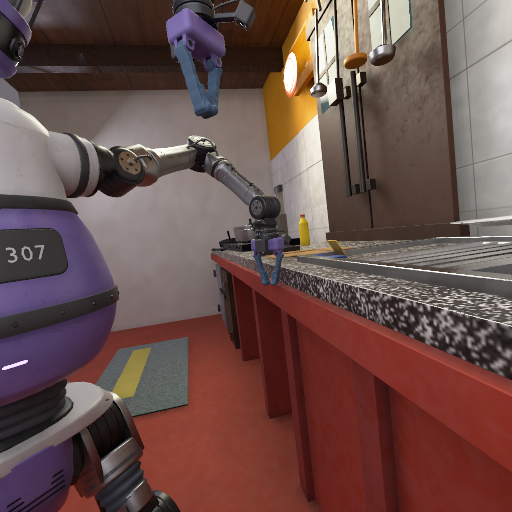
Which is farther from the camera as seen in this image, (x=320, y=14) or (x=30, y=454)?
(x=320, y=14)

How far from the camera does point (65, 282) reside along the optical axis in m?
0.513

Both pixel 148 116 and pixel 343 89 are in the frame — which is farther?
pixel 148 116

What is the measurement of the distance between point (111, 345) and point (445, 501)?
11.321ft

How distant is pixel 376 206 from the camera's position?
72.10 inches

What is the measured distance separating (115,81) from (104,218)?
1612mm

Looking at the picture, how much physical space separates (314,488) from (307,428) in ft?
0.756

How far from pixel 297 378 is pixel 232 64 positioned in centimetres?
323.4

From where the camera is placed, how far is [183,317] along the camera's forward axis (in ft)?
13.356

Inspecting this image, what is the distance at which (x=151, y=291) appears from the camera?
397.1 cm

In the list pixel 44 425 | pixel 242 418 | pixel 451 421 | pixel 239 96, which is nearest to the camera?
pixel 451 421

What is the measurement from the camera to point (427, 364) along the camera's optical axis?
0.333 metres

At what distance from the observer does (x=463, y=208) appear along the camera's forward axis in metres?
1.397

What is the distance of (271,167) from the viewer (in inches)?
166.56

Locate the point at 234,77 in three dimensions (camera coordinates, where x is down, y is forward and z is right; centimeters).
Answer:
(-221.8, 380.3, -26.7)

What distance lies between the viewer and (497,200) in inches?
48.86

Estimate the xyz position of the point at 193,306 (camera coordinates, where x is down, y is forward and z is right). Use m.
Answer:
(0.675, 4.093, -0.836)

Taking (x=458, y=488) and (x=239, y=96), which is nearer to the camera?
(x=458, y=488)

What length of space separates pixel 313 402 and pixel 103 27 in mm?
3392

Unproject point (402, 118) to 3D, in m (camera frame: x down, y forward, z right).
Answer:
(-0.689, 1.533, 0.734)

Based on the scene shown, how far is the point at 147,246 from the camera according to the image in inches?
155.05

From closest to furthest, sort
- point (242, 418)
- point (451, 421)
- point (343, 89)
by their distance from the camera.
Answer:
point (451, 421) < point (242, 418) < point (343, 89)

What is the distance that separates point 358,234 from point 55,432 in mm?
1862
